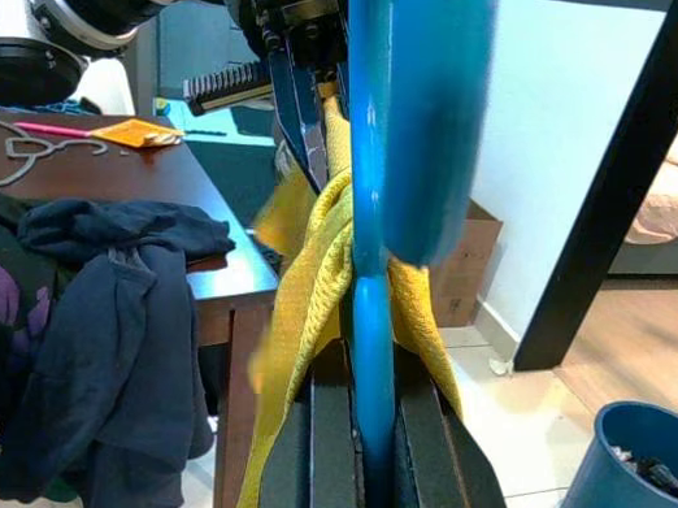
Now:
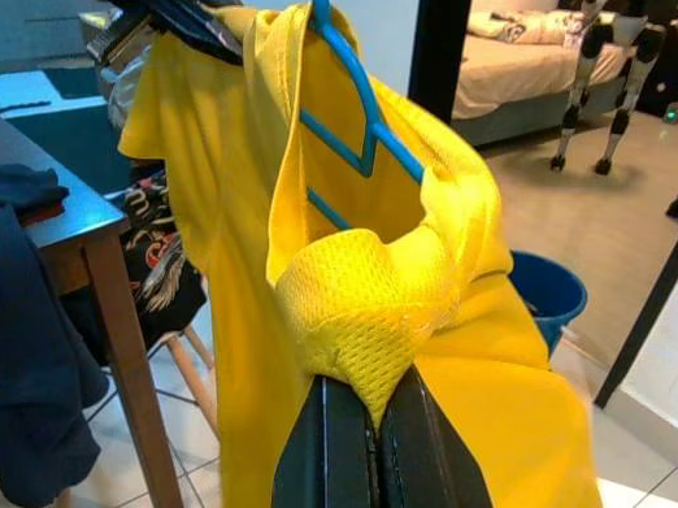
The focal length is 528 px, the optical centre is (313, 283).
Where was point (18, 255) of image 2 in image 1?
[177, 305]
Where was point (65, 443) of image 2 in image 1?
[156, 492]
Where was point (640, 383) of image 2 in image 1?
out of view
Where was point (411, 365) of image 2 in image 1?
on the gripper
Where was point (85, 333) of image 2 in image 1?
[205, 381]
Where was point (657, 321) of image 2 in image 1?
out of view
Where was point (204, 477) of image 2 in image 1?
out of view
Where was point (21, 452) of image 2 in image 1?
[115, 490]
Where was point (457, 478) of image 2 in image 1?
on the gripper
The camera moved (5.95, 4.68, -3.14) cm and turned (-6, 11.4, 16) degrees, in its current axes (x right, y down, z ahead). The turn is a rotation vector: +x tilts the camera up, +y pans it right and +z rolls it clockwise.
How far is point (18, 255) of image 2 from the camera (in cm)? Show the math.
Match in image 1: (177, 305)
Lens distortion: small
Corrected for the turn = (177, 305) rotated by (6, -11.4, -16) degrees = (64, 304)
Parallax in y = 304 - 255 = 49 px
Pixels from centre = 304 - 283 = 21 px
Depth = (focal length · move down - pixels from centre · move ahead) / parallax = (528 · 4.68 - 21 · (-3.14)) / 49 = (2471.04 - (-65.94)) / 49 = 2536.98 / 49 = 51.8 cm
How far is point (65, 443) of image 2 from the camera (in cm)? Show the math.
Match in image 1: (156, 492)
Lens distortion: small
Corrected for the turn = (156, 492) rotated by (6, -11.4, -16) degrees = (104, 493)
Parallax in y = 493 - 443 = 50 px
Pixels from centre = 493 - 283 = 210 px
Depth = (focal length · move down - pixels from centre · move ahead) / parallax = (528 · 4.68 - 210 · (-3.14)) / 50 = (2471.04 - (-659.4)) / 50 = 3130.44 / 50 = 62.6 cm
